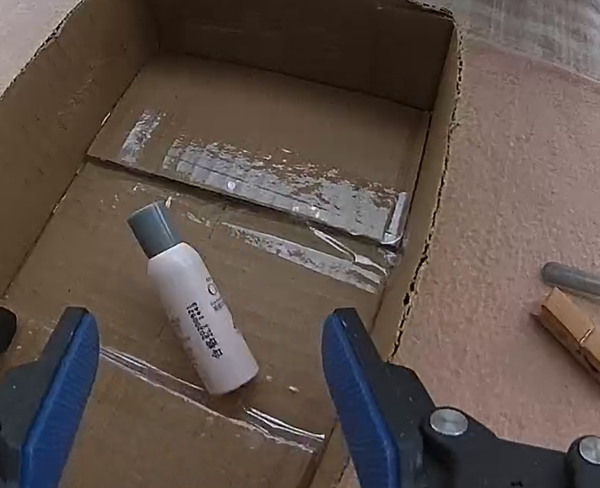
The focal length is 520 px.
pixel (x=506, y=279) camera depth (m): 0.22
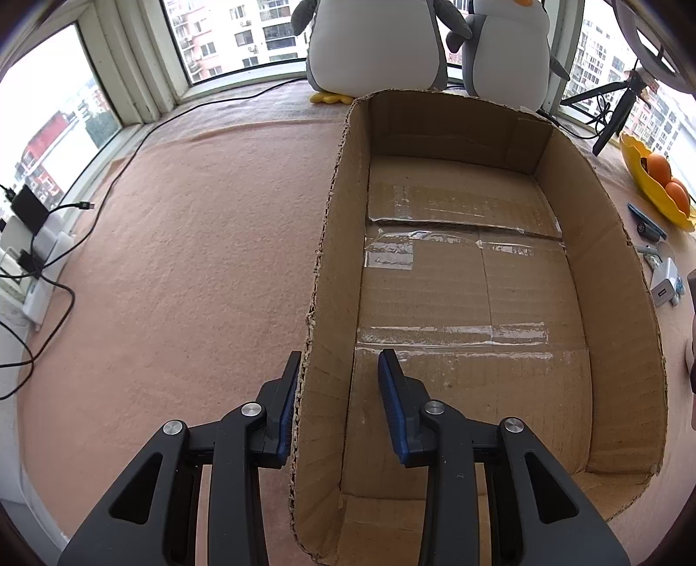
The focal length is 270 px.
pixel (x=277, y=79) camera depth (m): 0.34
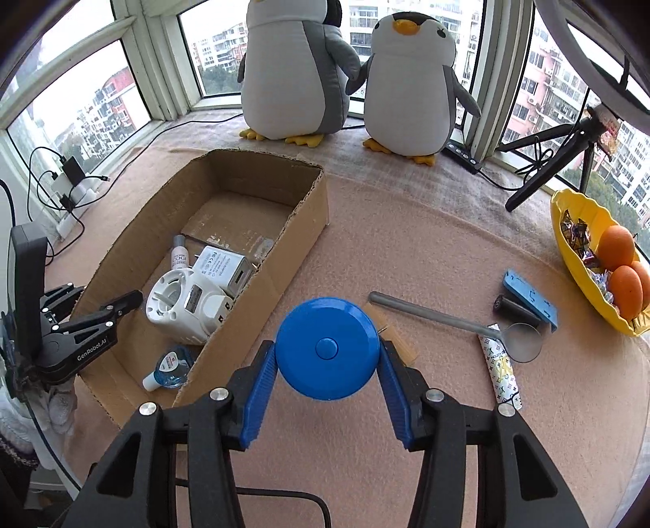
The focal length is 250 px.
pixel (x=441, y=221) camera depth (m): 0.25
